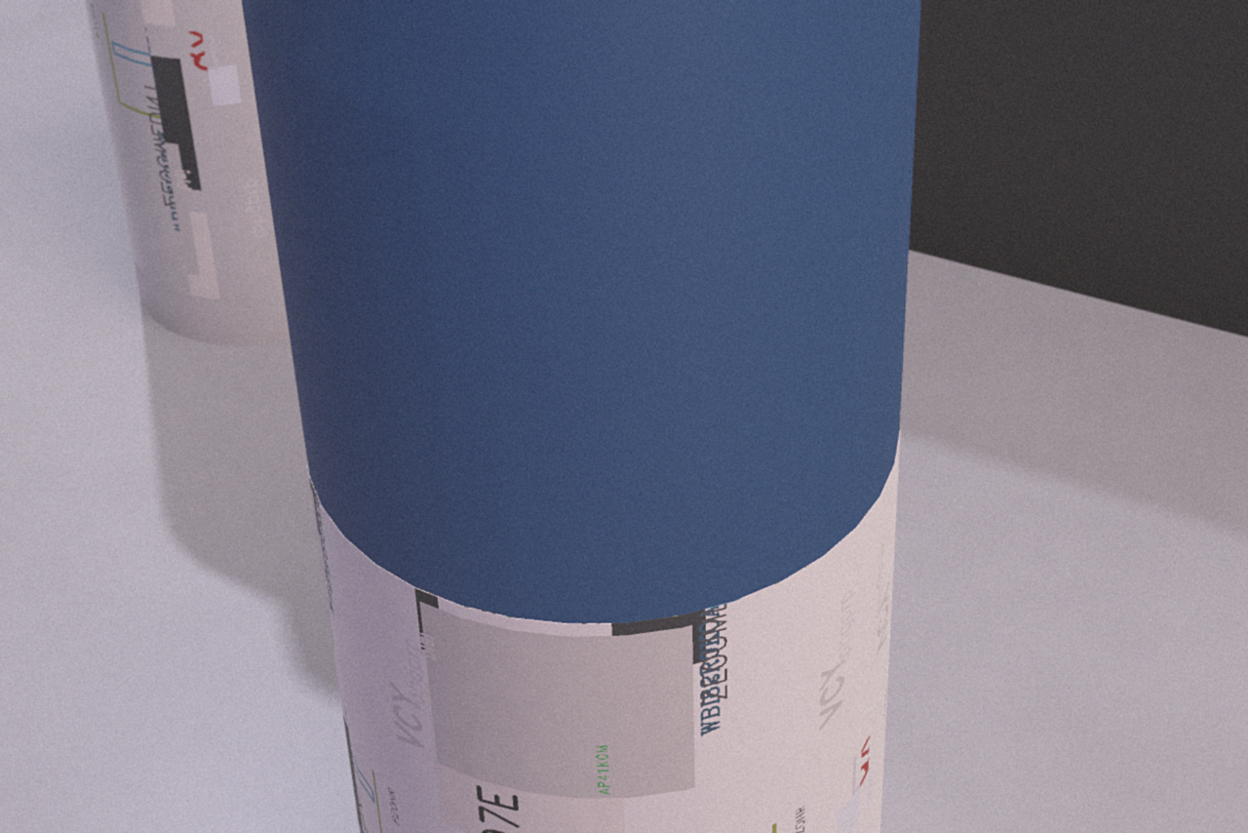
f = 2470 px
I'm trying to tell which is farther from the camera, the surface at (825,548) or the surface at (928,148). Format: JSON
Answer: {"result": "surface at (928,148)"}
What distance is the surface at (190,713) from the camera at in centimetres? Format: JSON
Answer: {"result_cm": 54.0}
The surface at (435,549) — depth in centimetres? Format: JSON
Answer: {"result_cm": 33.3}
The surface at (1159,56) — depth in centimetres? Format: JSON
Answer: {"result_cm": 60.0}
